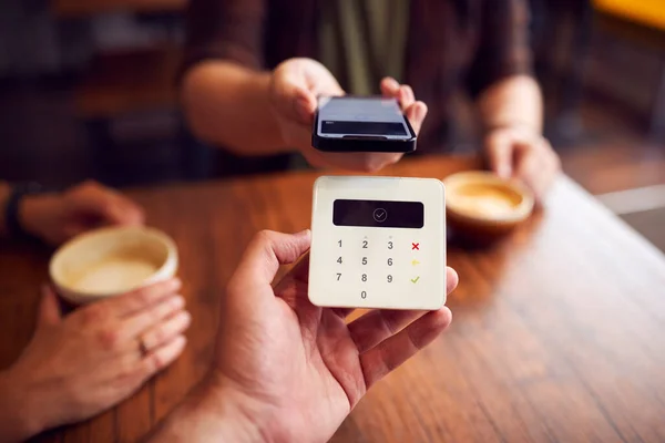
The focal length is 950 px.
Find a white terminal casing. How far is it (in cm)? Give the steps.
Position in the image: (378, 243)
Opposite edges: (311, 234), (444, 253)
Apparent size = sqrt((444 - 311)^2 + (253 - 234)^2) = 134 px
Actual size: about 8.7 cm
Depth = focal length * actual size / apparent size = 950 * 8.7 / 134 = 61.7 cm
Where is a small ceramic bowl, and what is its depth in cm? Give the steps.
Position in the image: (112, 263)
Opposite edges: (51, 276), (176, 249)
Apparent size = sqrt((176 - 51)^2 + (276 - 249)^2) = 128 px
Actual size: about 11.1 cm
Depth = focal length * actual size / apparent size = 950 * 11.1 / 128 = 82.4 cm
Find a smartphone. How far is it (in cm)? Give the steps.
Position in the image: (361, 125)
Opposite edges: (314, 121), (415, 132)
Apparent size = sqrt((415 - 314)^2 + (132 - 121)^2) = 102 px
Actual size: about 6.5 cm
Depth = focal length * actual size / apparent size = 950 * 6.5 / 102 = 60.5 cm
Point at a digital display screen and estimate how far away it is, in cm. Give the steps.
Position in the image: (378, 214)
Opposite edges: (333, 212), (423, 215)
Apparent size = sqrt((423 - 333)^2 + (215 - 212)^2) = 90 px
Actual size: about 5.9 cm
Depth = focal length * actual size / apparent size = 950 * 5.9 / 90 = 62.3 cm
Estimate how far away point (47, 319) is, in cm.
77.8
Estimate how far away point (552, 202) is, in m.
0.980
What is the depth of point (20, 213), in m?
0.929
